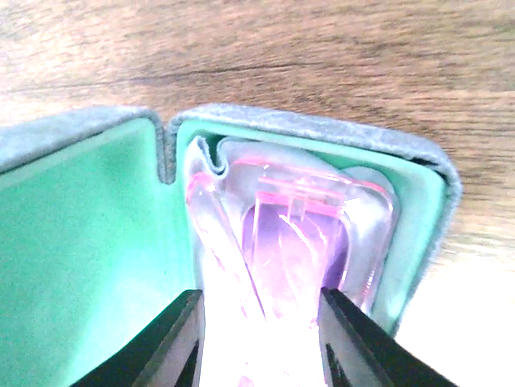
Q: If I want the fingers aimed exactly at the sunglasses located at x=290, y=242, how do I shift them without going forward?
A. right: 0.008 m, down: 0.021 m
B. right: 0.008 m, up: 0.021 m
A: B. right: 0.008 m, up: 0.021 m
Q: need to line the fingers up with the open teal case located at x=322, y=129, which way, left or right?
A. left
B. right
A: B. right
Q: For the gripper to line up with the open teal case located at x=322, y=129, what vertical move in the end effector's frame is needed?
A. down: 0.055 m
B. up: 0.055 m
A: B. up: 0.055 m
